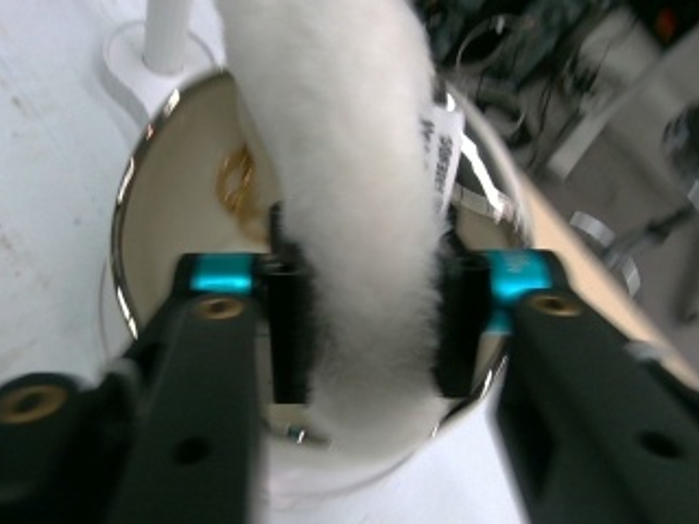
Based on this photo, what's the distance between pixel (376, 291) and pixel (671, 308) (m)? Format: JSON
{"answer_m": 1.72}

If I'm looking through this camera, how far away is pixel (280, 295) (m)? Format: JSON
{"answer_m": 0.09}

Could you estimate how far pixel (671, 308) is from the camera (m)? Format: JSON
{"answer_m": 1.51}

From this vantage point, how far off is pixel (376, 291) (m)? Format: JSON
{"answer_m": 0.10}

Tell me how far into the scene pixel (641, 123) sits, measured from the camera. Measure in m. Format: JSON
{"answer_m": 1.80}

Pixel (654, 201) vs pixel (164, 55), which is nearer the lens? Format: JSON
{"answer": "pixel (164, 55)"}

